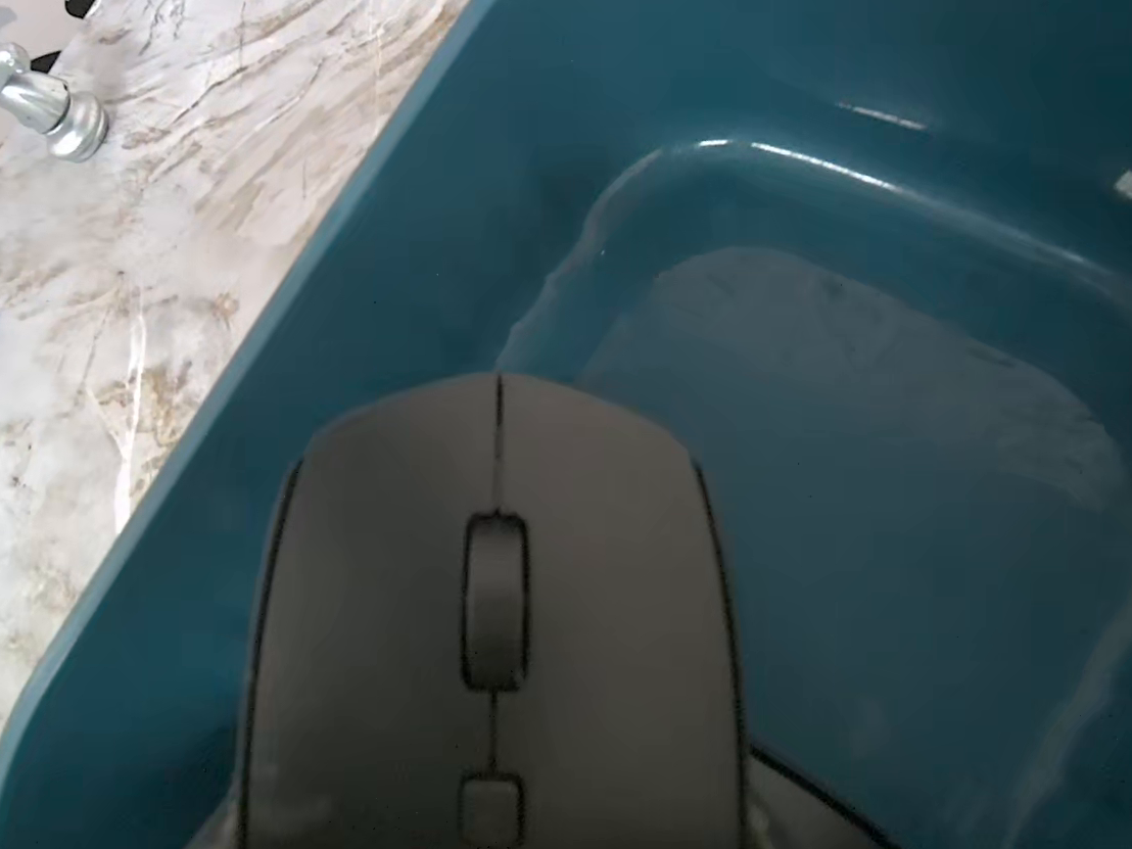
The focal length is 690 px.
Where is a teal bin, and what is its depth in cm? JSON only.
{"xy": [960, 176], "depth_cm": 14.0}
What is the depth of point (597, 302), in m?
0.173
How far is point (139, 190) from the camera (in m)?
0.271
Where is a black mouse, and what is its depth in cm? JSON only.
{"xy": [490, 805], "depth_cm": 6.6}
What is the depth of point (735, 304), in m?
0.159
